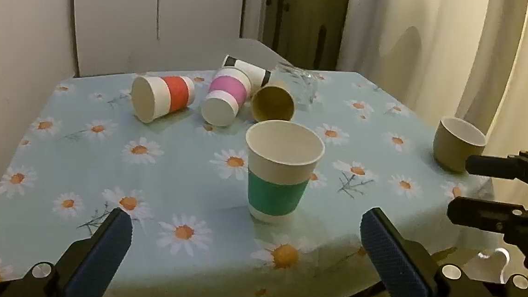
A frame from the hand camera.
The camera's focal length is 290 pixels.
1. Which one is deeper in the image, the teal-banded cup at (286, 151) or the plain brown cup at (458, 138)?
The plain brown cup
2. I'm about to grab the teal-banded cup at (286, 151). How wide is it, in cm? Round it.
~6 centimeters
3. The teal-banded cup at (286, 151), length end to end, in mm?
~100 millimeters
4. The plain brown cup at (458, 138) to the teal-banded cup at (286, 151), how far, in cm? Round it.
~31 centimeters
